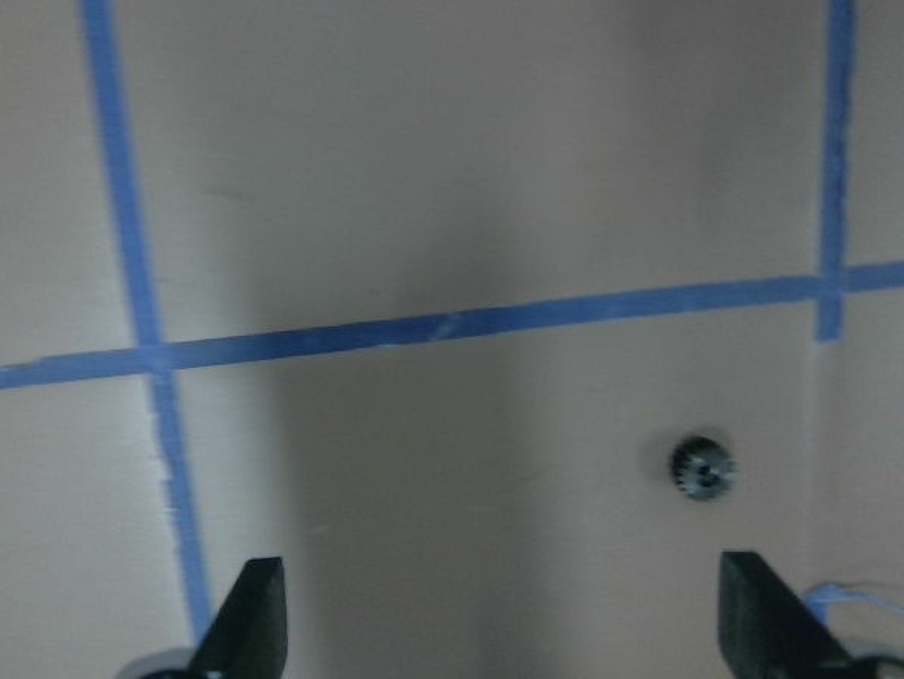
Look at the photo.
Work out how far the gripper fingertips are from the small black toothed bearing gear. Answer: Distance is 0.134m.
